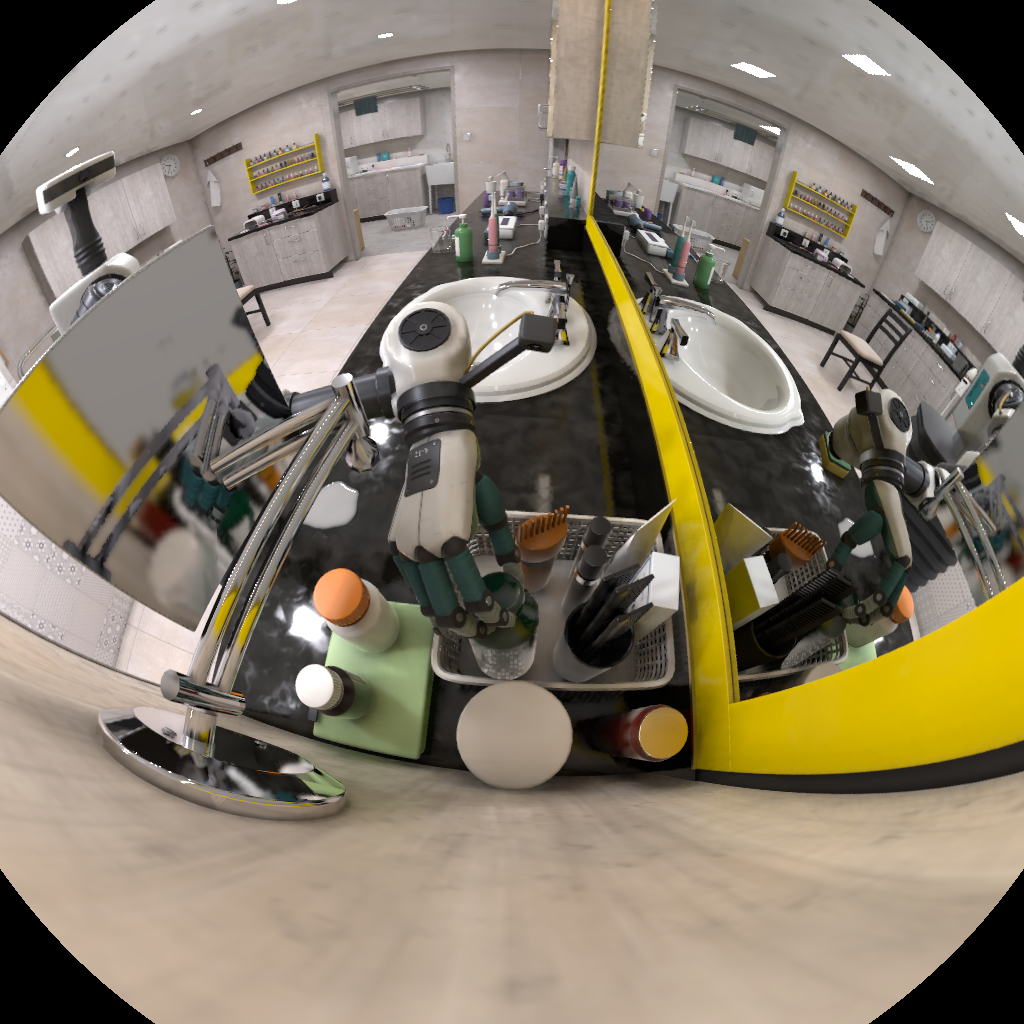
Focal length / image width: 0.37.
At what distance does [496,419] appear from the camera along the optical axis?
63.0cm

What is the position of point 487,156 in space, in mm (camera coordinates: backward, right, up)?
(-2396, -229, 3322)

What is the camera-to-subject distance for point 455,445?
26.5 centimetres

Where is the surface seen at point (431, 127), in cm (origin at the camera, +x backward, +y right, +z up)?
(-356.2, -125.5, 599.5)

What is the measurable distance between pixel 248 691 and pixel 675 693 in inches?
20.29

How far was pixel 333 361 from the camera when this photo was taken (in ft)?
7.063

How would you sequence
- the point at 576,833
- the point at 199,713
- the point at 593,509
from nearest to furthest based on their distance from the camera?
1. the point at 199,713
2. the point at 576,833
3. the point at 593,509

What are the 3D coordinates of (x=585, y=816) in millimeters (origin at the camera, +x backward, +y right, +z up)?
(-164, 42, -175)

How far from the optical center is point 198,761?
82 millimetres

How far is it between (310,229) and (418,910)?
4.188 m

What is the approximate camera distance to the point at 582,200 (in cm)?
121.2

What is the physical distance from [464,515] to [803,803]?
26.6cm

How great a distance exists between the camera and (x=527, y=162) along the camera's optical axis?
243.8 centimetres

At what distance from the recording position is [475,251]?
1142mm

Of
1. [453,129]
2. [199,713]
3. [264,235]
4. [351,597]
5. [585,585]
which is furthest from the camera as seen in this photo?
[264,235]

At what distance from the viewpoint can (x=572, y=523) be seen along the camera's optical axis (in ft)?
1.393

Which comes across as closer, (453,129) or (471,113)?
(471,113)

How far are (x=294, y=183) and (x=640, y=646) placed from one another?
482.7 centimetres

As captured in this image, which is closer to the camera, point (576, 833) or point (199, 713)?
point (199, 713)

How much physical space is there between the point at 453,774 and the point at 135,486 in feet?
1.168

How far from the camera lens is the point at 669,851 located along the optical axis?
0.094 metres

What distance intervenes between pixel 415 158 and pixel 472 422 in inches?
267.21

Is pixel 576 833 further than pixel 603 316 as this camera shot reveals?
No
